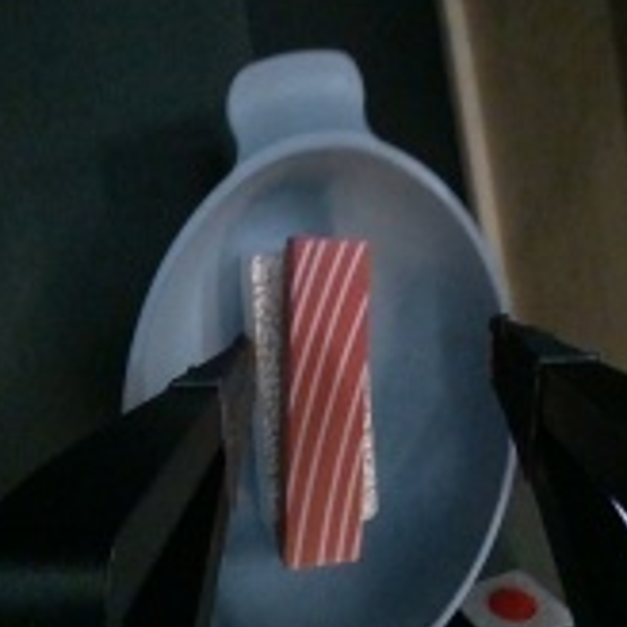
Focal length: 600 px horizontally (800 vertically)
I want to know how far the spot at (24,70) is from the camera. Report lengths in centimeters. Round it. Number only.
20
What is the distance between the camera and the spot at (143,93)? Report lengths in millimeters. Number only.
208
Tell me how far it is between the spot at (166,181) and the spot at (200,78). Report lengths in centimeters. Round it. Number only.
3
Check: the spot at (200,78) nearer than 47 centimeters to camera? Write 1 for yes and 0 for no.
1
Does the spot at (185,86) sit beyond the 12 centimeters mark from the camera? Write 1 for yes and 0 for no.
1
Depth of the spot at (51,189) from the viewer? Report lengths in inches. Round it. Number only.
8
